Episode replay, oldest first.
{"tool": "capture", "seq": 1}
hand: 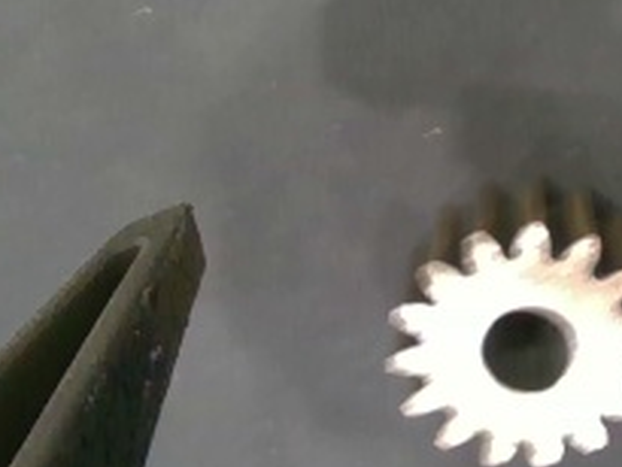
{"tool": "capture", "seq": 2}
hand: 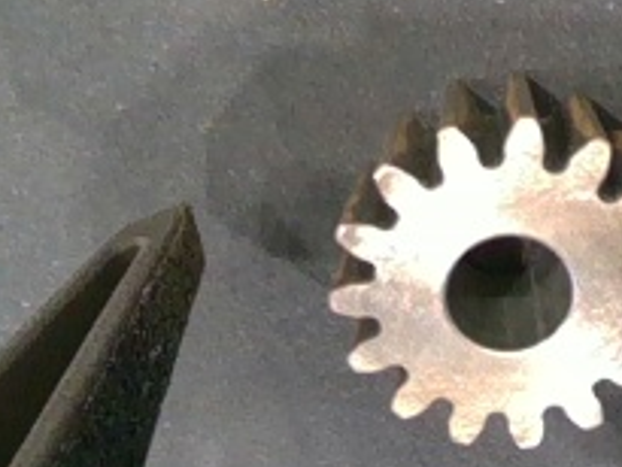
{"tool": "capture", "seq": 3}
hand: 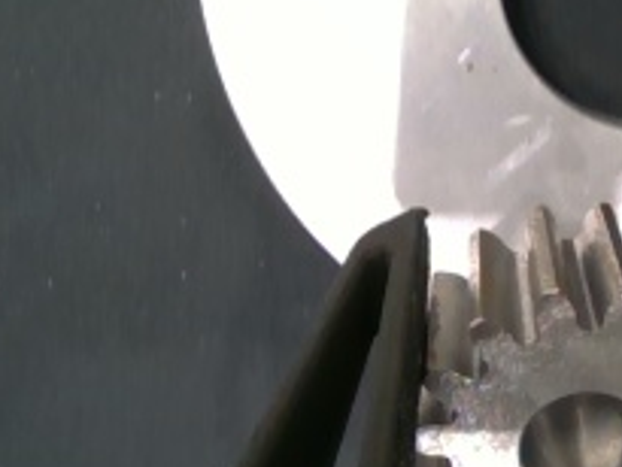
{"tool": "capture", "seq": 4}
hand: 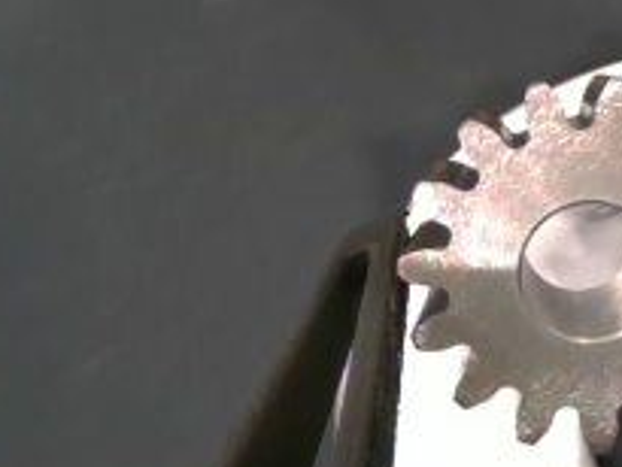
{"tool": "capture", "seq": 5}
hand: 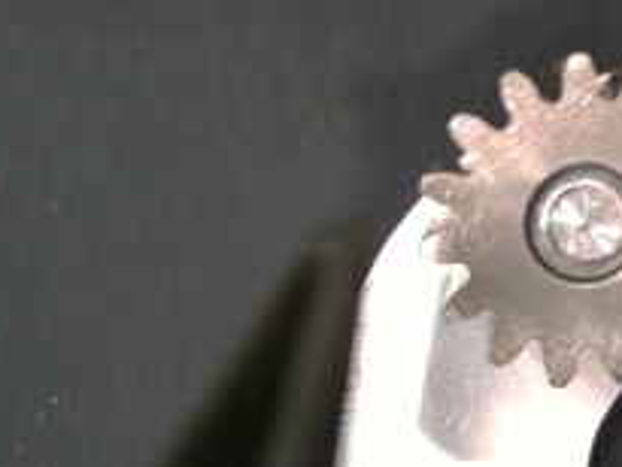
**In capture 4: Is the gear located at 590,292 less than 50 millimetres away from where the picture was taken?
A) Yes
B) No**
B) No

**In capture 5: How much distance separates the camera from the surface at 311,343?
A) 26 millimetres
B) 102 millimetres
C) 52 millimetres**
B) 102 millimetres

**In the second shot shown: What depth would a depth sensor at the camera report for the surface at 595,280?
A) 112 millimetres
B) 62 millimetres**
A) 112 millimetres

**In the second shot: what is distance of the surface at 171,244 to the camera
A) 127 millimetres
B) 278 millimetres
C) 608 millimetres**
A) 127 millimetres

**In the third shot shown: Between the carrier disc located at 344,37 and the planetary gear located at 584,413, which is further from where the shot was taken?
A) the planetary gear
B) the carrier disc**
B) the carrier disc

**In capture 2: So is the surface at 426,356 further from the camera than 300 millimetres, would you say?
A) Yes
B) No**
B) No

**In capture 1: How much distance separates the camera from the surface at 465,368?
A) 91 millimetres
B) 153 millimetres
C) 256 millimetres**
B) 153 millimetres

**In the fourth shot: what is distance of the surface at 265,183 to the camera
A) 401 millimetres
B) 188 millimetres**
B) 188 millimetres

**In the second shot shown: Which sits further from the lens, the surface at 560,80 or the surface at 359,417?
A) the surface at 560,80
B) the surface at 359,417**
B) the surface at 359,417

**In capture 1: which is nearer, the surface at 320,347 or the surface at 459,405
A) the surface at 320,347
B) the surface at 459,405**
B) the surface at 459,405

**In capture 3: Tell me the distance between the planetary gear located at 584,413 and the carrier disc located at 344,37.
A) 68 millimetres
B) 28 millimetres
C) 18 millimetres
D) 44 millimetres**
A) 68 millimetres

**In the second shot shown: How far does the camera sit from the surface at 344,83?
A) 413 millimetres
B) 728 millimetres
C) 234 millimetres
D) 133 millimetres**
D) 133 millimetres

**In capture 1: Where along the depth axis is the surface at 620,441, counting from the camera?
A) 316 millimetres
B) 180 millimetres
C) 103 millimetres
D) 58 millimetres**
B) 180 millimetres

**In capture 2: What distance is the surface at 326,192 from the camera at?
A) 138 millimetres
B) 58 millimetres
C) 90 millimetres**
A) 138 millimetres

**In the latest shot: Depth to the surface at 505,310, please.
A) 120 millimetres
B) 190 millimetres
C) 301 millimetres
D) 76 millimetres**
A) 120 millimetres

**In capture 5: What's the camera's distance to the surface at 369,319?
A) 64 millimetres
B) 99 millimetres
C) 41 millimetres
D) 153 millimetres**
D) 153 millimetres

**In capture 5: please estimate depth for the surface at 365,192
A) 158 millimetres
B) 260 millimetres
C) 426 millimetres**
A) 158 millimetres

